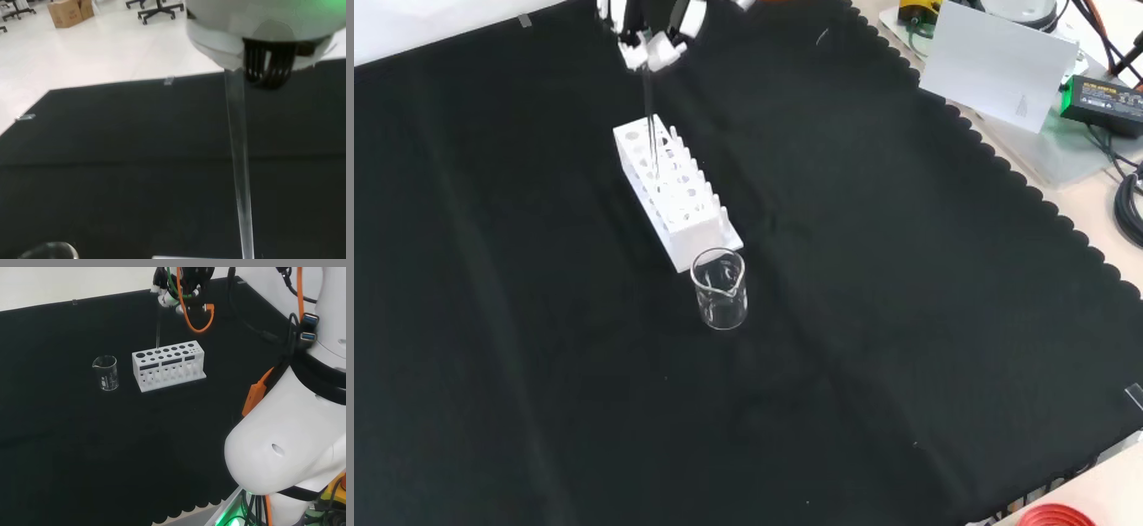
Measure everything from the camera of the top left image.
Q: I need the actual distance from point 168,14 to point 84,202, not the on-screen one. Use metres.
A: 4.168 m
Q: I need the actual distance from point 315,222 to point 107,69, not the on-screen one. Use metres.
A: 2.780 m
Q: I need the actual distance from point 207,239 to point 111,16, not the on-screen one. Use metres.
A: 4.988 m
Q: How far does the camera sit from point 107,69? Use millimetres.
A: 2979 mm
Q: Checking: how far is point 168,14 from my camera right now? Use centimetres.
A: 433.1 cm
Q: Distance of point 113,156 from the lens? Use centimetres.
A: 58.1 cm
